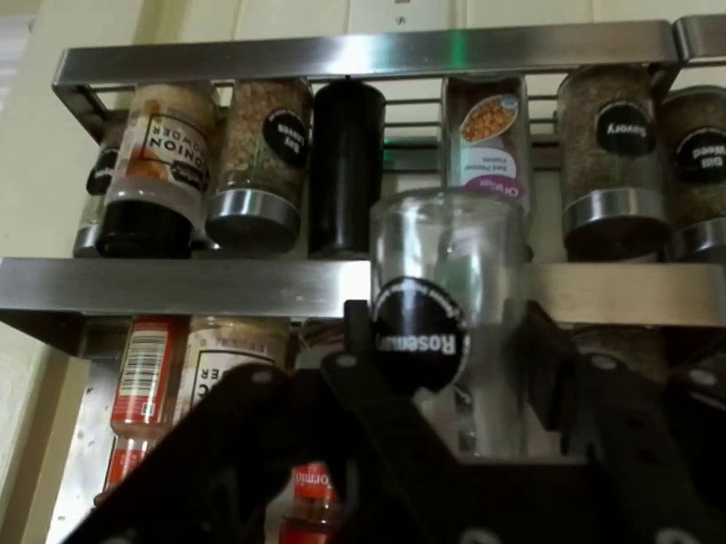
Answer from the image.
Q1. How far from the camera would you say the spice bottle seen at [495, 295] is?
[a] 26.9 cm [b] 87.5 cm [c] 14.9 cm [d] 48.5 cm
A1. [c]

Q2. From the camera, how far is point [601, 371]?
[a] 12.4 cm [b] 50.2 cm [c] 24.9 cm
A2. [a]

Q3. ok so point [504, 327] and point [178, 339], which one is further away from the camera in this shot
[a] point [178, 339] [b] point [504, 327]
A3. [a]

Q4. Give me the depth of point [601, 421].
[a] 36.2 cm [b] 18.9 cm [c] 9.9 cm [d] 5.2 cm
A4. [c]

